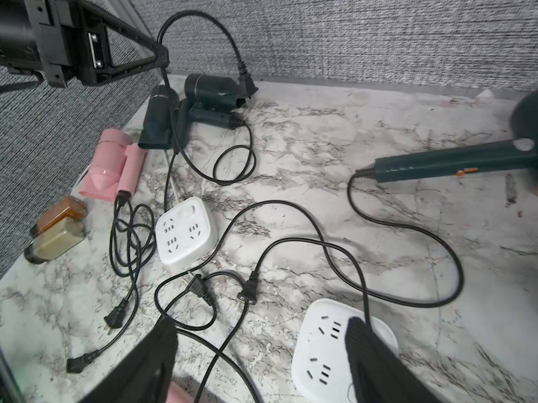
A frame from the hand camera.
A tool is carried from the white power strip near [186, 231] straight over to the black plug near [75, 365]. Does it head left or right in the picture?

left

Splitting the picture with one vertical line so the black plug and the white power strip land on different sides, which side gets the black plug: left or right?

left

